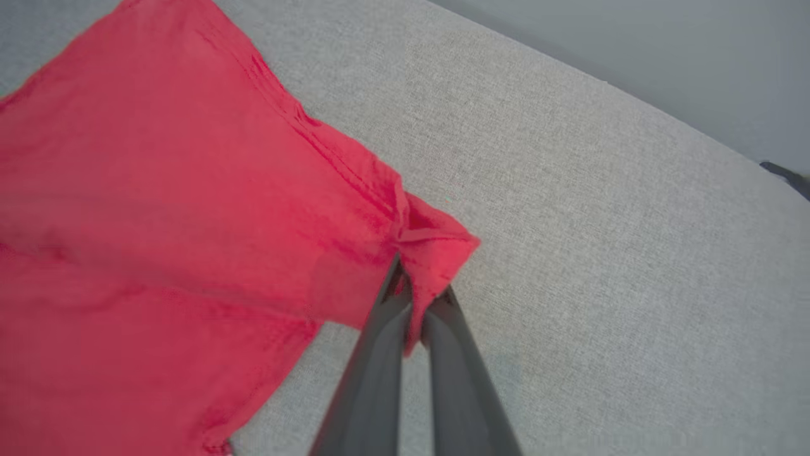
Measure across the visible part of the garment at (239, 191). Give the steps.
Physical size ≈ 26.8 cm
Endpoints: (239, 30), (239, 425)
Apparent size = 425 − 30 = 395 px
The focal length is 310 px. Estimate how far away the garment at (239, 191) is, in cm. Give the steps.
Distance from the camera = focal length × physical size / apparent size = 310 × 26.8 / 395 = 21.0 cm
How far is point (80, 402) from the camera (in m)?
0.18
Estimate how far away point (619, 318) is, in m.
0.21
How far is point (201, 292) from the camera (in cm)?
19.4
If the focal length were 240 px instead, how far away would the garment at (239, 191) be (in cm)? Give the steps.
Distance from the camera = focal length × physical size / apparent size = 240 × 26.8 / 395 = 16.3 cm
